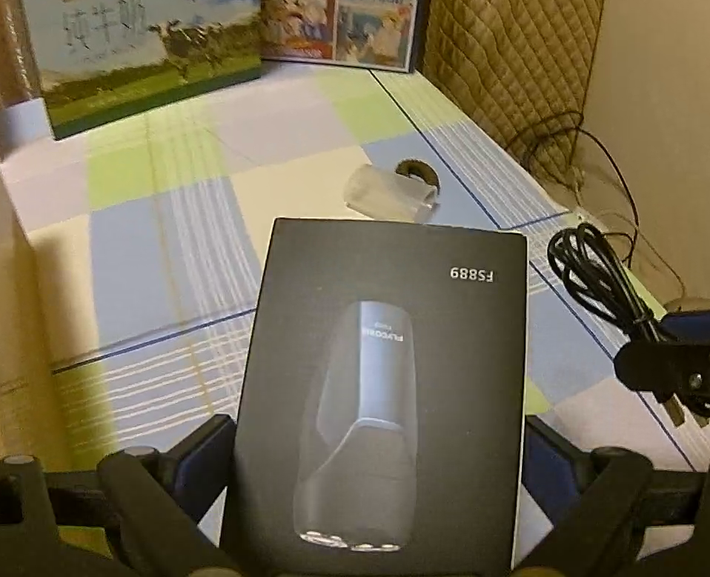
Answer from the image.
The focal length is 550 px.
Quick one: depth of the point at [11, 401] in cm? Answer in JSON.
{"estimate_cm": 23.7}
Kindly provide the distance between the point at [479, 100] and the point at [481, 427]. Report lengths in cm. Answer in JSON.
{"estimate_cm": 86.2}
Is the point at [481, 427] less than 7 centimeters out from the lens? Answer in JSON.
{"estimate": false}
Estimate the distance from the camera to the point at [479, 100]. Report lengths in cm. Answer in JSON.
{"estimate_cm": 90.0}
